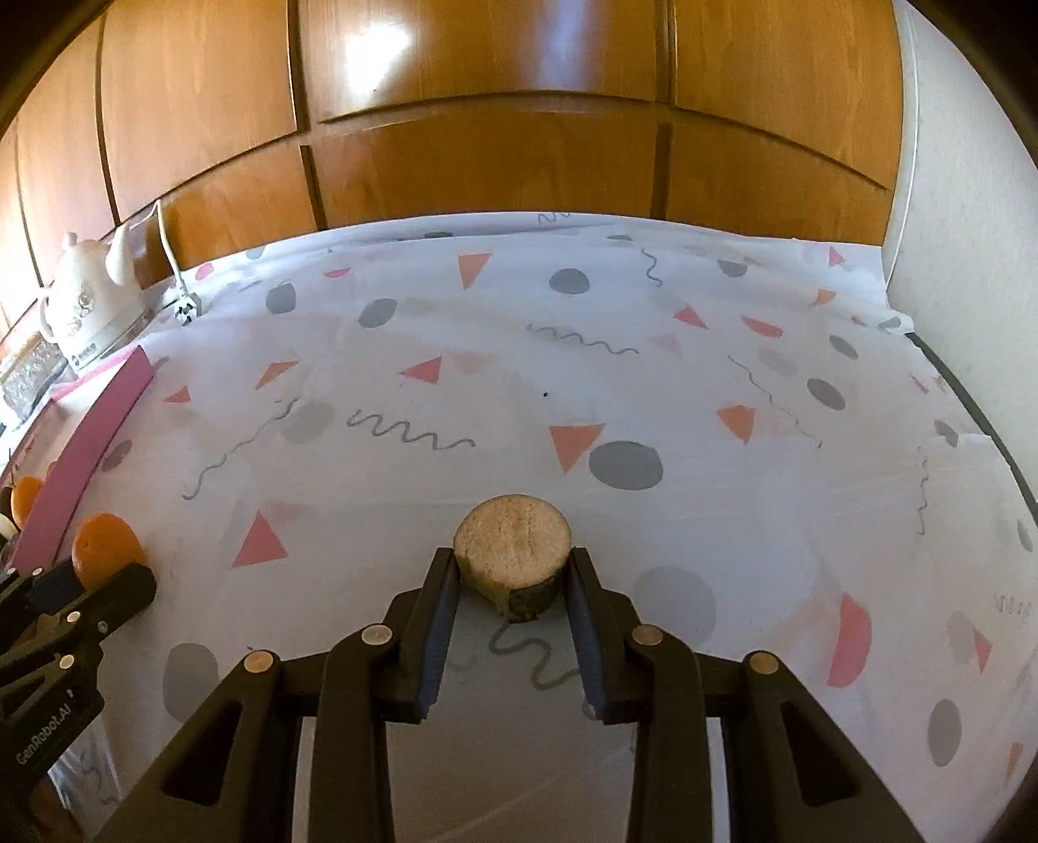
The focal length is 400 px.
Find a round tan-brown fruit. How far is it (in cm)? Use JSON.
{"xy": [513, 543], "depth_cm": 10.8}
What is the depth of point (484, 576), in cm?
10.2
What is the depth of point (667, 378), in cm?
19.8
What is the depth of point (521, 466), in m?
0.158
